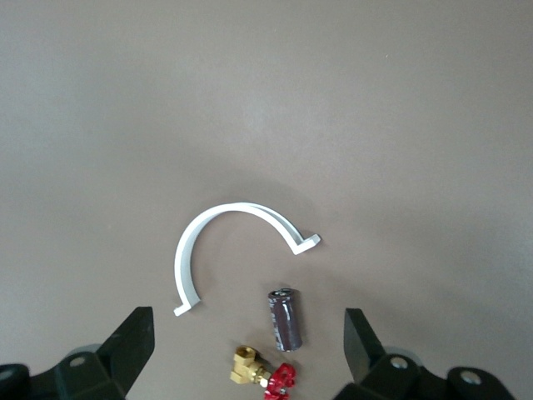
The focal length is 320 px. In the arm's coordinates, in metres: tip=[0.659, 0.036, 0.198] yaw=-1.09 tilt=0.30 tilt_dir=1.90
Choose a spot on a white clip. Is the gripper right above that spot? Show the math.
White clip: pixel (298, 245)
Where the gripper would land: (314, 251)
Error right in the picture ≈ -0.013 m
Error up in the picture ≈ 0.010 m
Picture right, in the arm's axes = (cos(yaw), sin(yaw)) = (cos(-1.09), sin(-1.09)) = (0.462, -0.887)
Picture up, in the arm's axes = (-sin(yaw), cos(yaw)) = (0.887, 0.462)
Move = error right × picture right + error up × picture up = -0.013 × (0.462, -0.887) + 0.010 × (0.887, 0.462) = (0.003, 0.016) m
Goal = tip + move = (0.659, 0.036) + (0.003, 0.016) = (0.662, 0.052) m
Distance to move = √(0.003² + 0.016²) = 0.016 m
Lined up (within 0.02 m)? 0.016 < 0.02, so yes
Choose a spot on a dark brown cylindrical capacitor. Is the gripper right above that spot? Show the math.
Dark brown cylindrical capacitor: pixel (281, 299)
Where the gripper would land: (314, 251)
Error right in the picture ≈ -0.032 m
Error up in the picture ≈ -0.050 m
Picture right, in the arm's axes = (cos(yaw), sin(yaw)) = (cos(-1.09), sin(-1.09)) = (0.462, -0.887)
Picture up, in the arm's axes = (-sin(yaw), cos(yaw)) = (0.887, 0.462)
Move = error right × picture right + error up × picture up = -0.032 × (0.462, -0.887) + (-0.050) × (0.887, 0.462) = (-0.059, 0.005) m
Goal = tip + move = (0.659, 0.036) + (-0.059, 0.005) = (0.600, 0.041) m
Distance to move = √((-0.059)² + 0.005²) = 0.059 m
Lined up (within 0.02 m)? 0.059 ≥ 0.02, so no
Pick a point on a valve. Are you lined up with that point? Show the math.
Valve: pixel (248, 371)
Where the gripper would land: (314, 251)
Error right in the picture ≈ -0.073 m
Error up in the picture ≈ -0.139 m
Picture right, in the arm's axes = (cos(yaw), sin(yaw)) = (cos(-1.09), sin(-1.09)) = (0.462, -0.887)
Picture up, in the arm's axes = (-sin(yaw), cos(yaw)) = (0.887, 0.462)
Move = error right × picture right + error up × picture up = -0.073 × (0.462, -0.887) + (-0.139) × (0.887, 0.462) = (-0.157, 0.001) m
Goal = tip + move = (0.659, 0.036) + (-0.157, 0.001) = (0.502, 0.037) m
Distance to move = √((-0.157)² + 0.001²) = 0.157 m
Lined up (within 0.02 m)? 0.157 ≥ 0.02, so no
